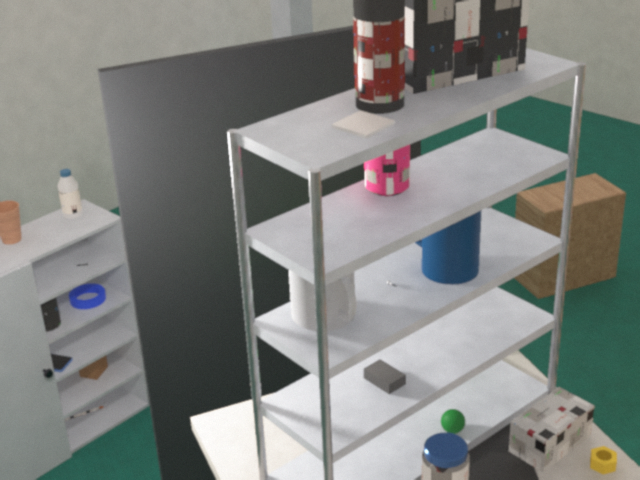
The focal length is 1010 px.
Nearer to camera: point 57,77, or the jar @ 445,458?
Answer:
Should be the jar @ 445,458.
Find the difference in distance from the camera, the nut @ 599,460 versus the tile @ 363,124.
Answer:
Roughly 0.29 m.
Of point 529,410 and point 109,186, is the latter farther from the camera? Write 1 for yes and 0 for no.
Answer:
1
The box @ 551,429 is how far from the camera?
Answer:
The box @ 551,429 sits about 1.56 m away.
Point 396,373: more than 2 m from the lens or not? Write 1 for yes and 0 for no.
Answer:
0
